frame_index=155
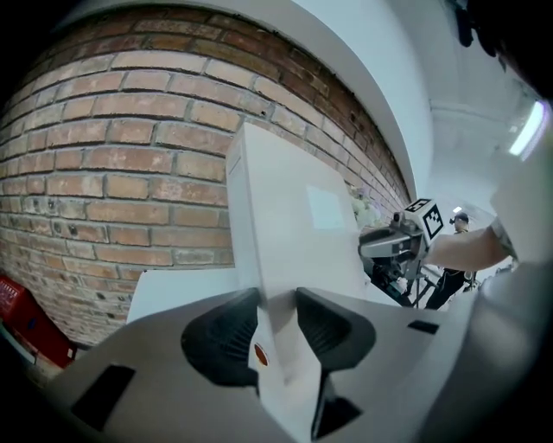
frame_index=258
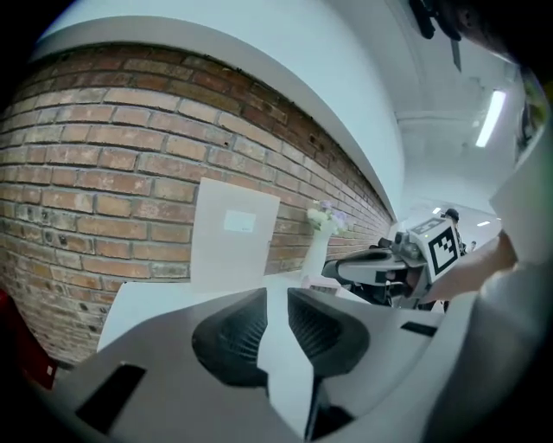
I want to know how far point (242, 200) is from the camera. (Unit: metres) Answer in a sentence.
The image puts point (242, 200) at a depth of 0.349 m.
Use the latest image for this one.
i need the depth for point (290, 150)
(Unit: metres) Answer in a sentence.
Measured from the camera, point (290, 150) is 0.488 m away.
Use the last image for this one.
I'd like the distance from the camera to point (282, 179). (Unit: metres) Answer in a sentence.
Point (282, 179) is at a depth of 0.494 m.
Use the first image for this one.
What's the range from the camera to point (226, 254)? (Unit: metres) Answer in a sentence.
Point (226, 254) appears at a camera distance of 0.373 m.
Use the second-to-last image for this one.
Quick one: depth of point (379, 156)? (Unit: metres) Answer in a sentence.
The camera sees point (379, 156) at a depth of 0.595 m.
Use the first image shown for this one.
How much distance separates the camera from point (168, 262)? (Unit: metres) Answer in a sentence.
From the lens, point (168, 262) is about 0.294 m away.
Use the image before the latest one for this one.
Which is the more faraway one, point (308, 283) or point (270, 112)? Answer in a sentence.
Seen from the camera, of point (308, 283) and point (270, 112) the further one is point (270, 112).
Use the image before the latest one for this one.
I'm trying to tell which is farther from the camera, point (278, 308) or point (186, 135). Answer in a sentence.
Between point (278, 308) and point (186, 135), the object deeper in the scene is point (186, 135).
